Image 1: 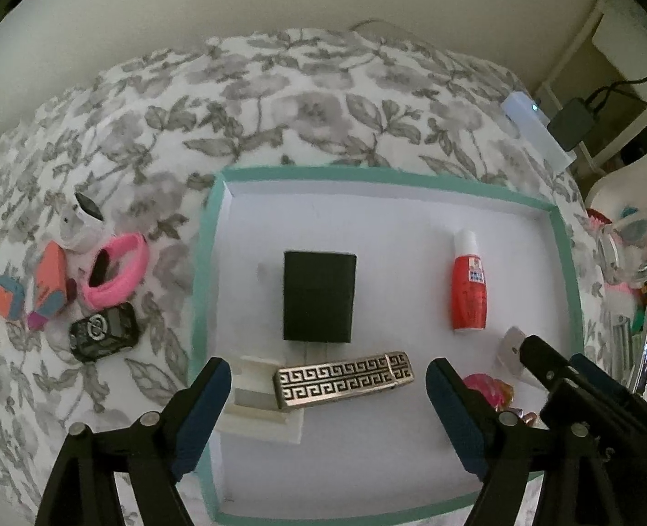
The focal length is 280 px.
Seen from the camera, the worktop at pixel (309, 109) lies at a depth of 9.2 inches.
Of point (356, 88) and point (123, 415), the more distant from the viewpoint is point (356, 88).
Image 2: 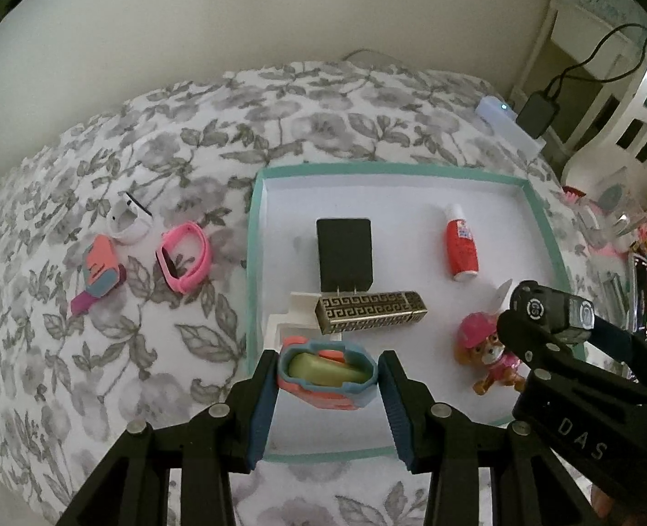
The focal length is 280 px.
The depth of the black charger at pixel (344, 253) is 7.9 inches.
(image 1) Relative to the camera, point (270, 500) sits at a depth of 5.3 inches.
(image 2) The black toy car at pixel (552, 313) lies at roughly 4.4 inches from the camera.
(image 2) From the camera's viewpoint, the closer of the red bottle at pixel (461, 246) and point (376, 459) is point (376, 459).
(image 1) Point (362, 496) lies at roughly 5.5 inches from the camera.
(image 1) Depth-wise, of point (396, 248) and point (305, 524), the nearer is point (305, 524).
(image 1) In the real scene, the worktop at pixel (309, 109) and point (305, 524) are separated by 12.7 inches, point to point.
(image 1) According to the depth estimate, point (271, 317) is 6.8 inches from the camera.
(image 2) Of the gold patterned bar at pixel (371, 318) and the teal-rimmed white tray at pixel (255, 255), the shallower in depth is the gold patterned bar.
